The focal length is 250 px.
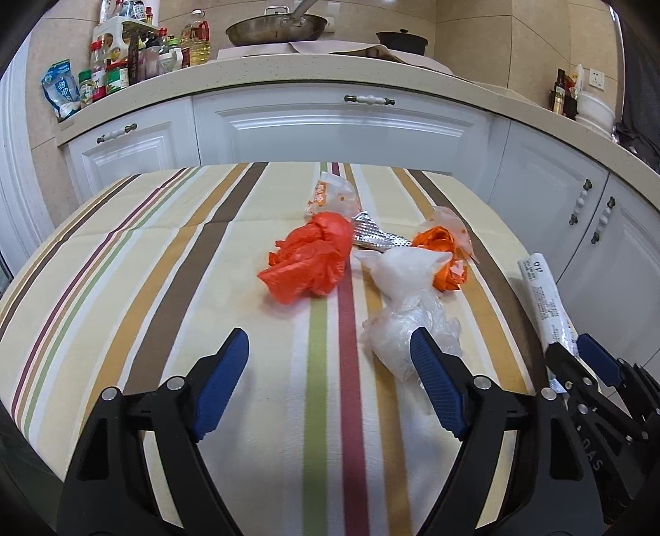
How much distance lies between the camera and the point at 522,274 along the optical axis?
191 mm

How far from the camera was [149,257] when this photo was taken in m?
0.218

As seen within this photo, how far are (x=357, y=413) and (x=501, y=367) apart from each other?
10.9cm

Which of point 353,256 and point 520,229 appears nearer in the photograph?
point 353,256

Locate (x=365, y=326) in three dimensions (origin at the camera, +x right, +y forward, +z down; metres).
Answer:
(0.024, 0.170, 0.041)

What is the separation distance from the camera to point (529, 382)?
0.128m

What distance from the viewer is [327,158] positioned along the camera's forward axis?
0.569 meters

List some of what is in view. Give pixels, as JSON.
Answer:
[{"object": "clear crumpled plastic bag", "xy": [408, 330]}]

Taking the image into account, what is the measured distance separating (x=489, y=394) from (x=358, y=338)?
106 millimetres

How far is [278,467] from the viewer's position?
0.098 m

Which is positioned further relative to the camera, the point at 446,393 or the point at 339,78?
the point at 339,78

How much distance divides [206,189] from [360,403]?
0.359 m

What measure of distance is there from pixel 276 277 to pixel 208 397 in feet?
0.301

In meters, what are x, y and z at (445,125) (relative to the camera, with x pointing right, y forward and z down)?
(0.309, 0.558, -0.378)

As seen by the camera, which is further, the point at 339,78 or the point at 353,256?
the point at 339,78

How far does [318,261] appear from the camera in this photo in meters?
0.164

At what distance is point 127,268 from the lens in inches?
8.03

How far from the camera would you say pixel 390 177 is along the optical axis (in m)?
0.397
